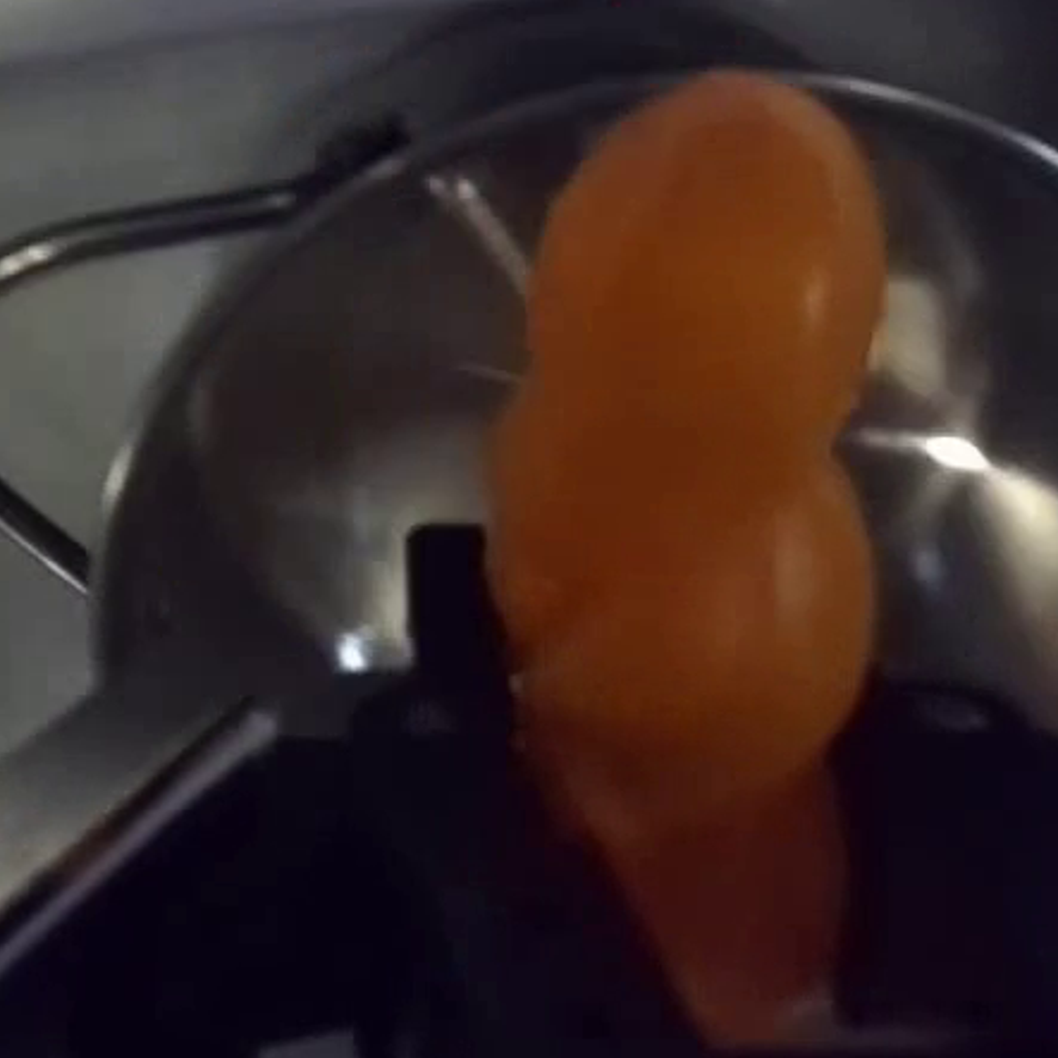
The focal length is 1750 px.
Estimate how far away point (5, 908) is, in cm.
10.3
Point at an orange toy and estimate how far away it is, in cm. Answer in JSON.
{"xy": [681, 569], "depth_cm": 11.7}
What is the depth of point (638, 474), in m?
0.117
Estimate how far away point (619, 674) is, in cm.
12.0
